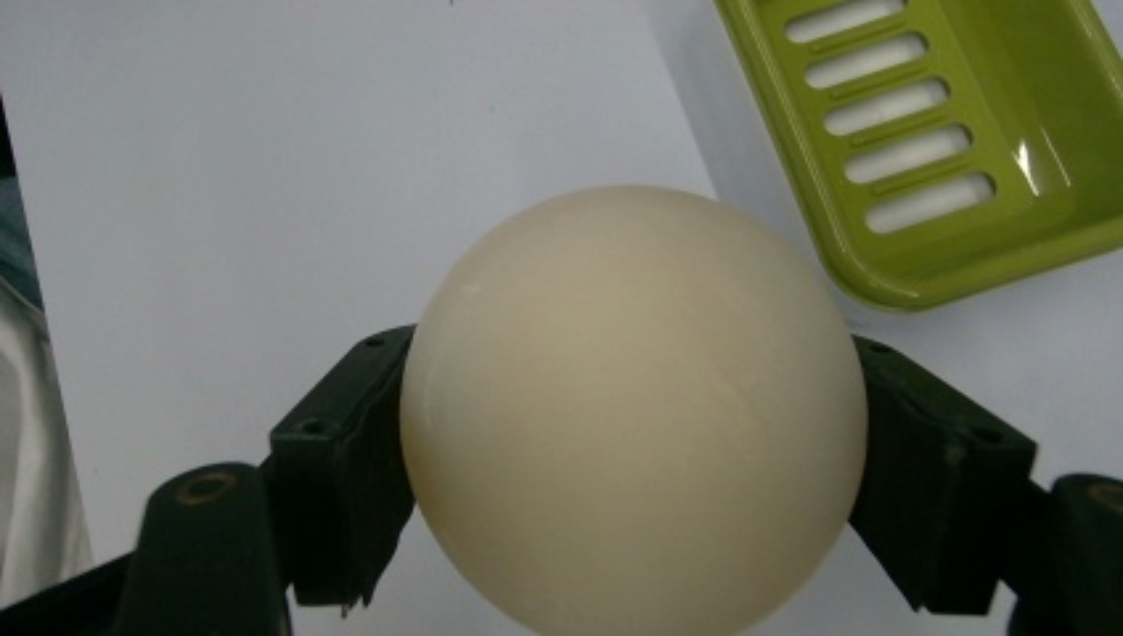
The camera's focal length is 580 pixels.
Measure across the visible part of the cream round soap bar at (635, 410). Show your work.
Real span: about 6.2 cm
Edge pixels: (403, 410), (864, 410)
Span in pixels = 864 - 403 = 461 px
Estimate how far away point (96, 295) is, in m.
0.203
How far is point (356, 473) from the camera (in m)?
0.068
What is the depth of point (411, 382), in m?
0.077
